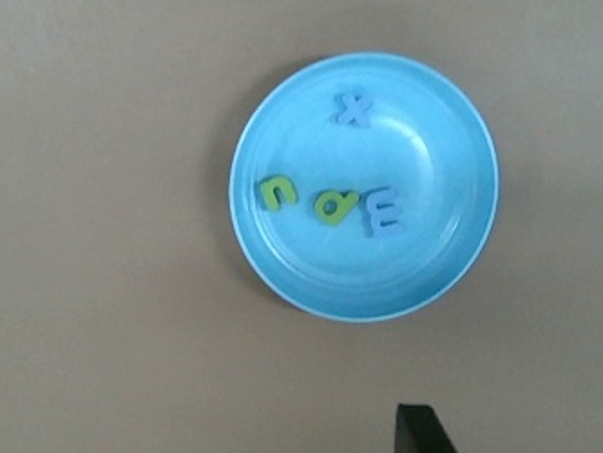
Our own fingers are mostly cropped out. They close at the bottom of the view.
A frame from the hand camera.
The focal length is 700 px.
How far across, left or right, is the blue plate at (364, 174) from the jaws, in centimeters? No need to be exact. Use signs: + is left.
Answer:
-11
